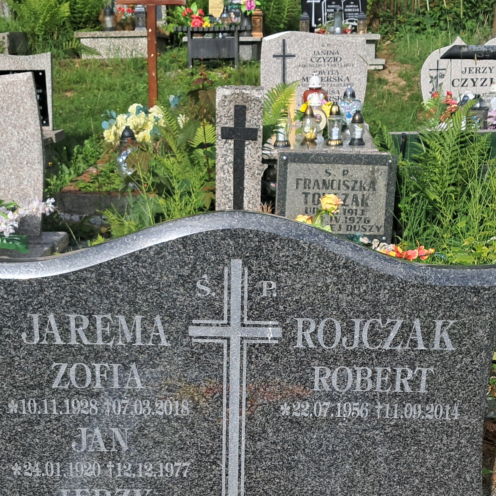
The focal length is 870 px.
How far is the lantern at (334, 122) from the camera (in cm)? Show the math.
Edges: (337, 104), (331, 146)
Actual size: about 24.3 cm
Size in pixels = sqrt((337 - 331)^2 + (146 - 104)^2) = 42 px
Depth = focal length * actual size / size in pixels = 870 * 24.3 / 42 = 503.4 cm
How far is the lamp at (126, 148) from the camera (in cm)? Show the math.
Edges: (130, 128), (123, 177)
Actual size: about 26.6 cm
Size in pixels = sqrt((130 - 123)^2 + (177 - 128)^2) = 49 px
Depth = focal length * actual size / size in pixels = 870 * 26.6 / 49 = 472.3 cm
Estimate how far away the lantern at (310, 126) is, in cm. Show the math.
Edges: (310, 104), (304, 147)
Actual size: about 25.1 cm
Size in pixels = sqrt((310 - 304)^2 + (147 - 104)^2) = 43 px
Depth = focal length * actual size / size in pixels = 870 * 25.1 / 43 = 507.8 cm
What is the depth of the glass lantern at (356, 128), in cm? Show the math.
Edges: (358, 109), (357, 147)
Actual size: about 23.2 cm
Size in pixels = sqrt((358 - 357)^2 + (147 - 109)^2) = 38 px
Depth = focal length * actual size / size in pixels = 870 * 23.2 / 38 = 531.2 cm
